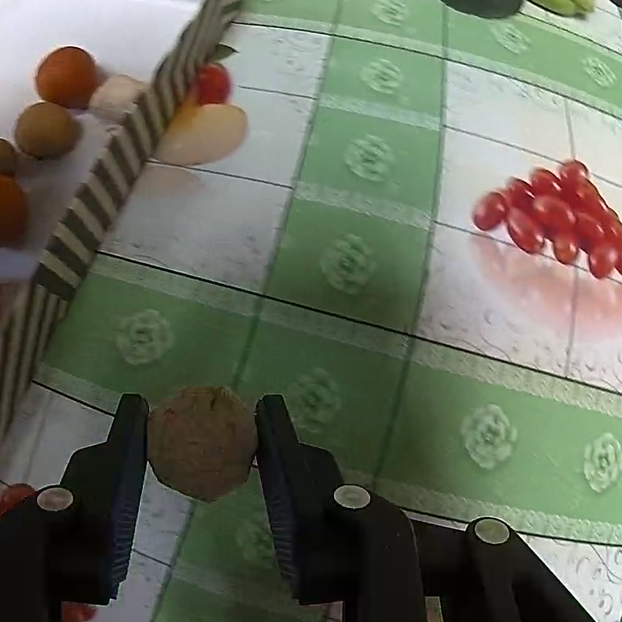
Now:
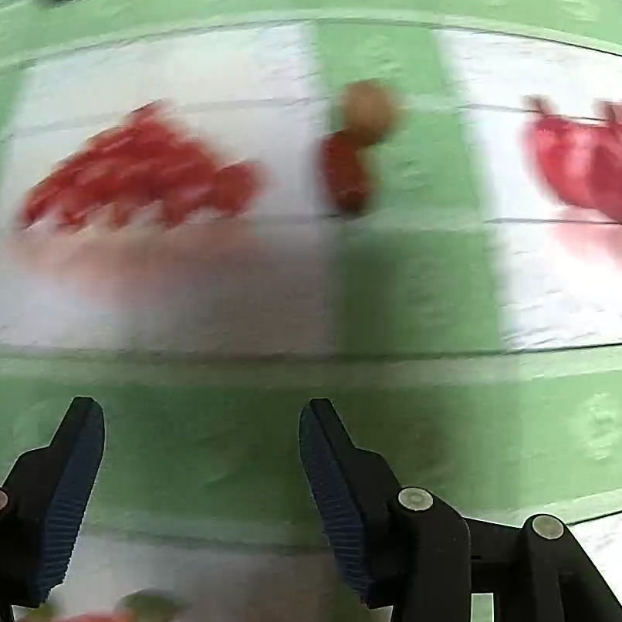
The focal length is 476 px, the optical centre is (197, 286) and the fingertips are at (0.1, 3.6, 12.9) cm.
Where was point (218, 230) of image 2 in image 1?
out of view
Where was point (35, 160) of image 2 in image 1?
[474, 165]
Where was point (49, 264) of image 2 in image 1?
[503, 276]
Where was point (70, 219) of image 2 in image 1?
[525, 240]
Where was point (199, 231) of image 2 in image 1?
[616, 289]
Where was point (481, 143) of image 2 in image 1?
out of view
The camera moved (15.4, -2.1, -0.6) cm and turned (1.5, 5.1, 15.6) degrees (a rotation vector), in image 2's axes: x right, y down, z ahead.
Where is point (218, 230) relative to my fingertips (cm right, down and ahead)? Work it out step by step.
In image 1: out of view, so can't triangulate
Depth ≈ 16.0 cm
Right of the camera = (x − centre x) × depth ÷ focal length = (218 − 197) × 16.0 ÷ 476 = 0.7 cm
Down from the camera = (y − centre y) × depth ÷ focal length = (230 − 286) × 16.0 ÷ 476 = -1.9 cm
Offset = (right, down, depth) − fingertips = (0.7, -1.9, 16.0) − (0.1, 3.6, 12.9) = (0.6, -5.5, 3.1) cm
Would closing now pinch that exact spot? no
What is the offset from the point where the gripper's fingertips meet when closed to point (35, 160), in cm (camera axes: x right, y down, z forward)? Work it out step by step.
In image 1: (474, 165)
Lens distortion: too large to triangulate
Depth ≈ 18.7 cm
Right of the camera ≈ -6.8 cm
Down from the camera ≈ -5.3 cm
Offset = (right, down, depth) − fingertips = (-6.8, -5.3, 18.7) − (0.1, 3.6, 12.9) = (-6.9, -8.9, 5.8) cm
Would closing now pinch that exact spot? no
